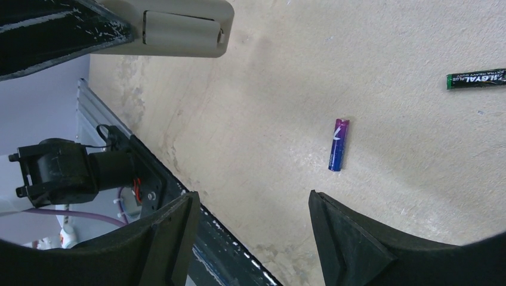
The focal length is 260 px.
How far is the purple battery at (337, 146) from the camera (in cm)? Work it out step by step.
Physical span ≈ 4.3 cm
Edges: (334, 171), (342, 119)
Span in the image = √((342 − 334)² + (171 − 119)²) = 53 px
Depth = focal length × physical span / span in the image = 260 × 4.3 / 53 = 21.1 cm
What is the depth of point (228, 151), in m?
0.304
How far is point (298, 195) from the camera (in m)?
0.249
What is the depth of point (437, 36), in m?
0.168
